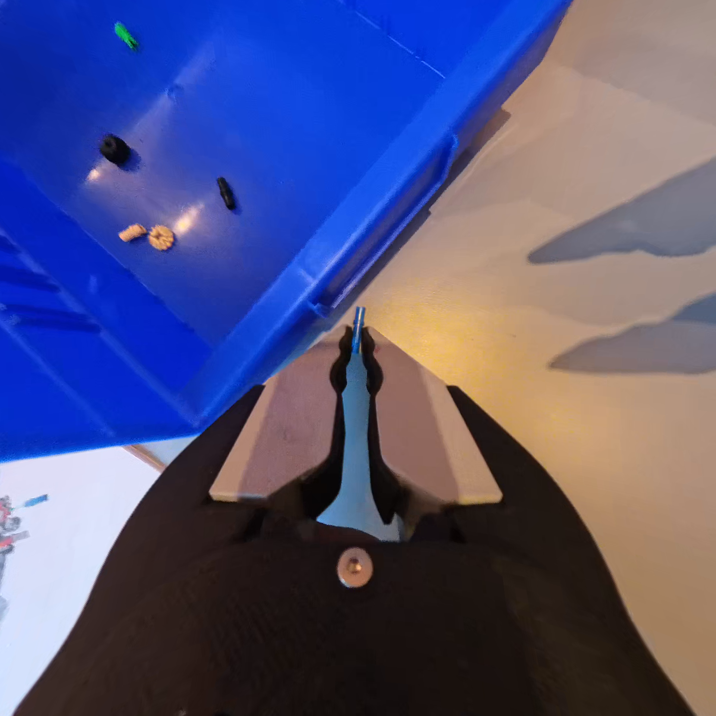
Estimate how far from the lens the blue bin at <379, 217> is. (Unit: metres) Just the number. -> 0.107
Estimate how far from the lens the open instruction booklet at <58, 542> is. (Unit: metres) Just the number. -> 0.163
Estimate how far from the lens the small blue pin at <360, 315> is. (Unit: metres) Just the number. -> 0.146
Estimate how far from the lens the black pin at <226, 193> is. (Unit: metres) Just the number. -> 0.156
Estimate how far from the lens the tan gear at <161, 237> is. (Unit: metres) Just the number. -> 0.160
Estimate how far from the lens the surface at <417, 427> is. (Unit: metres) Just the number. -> 0.081
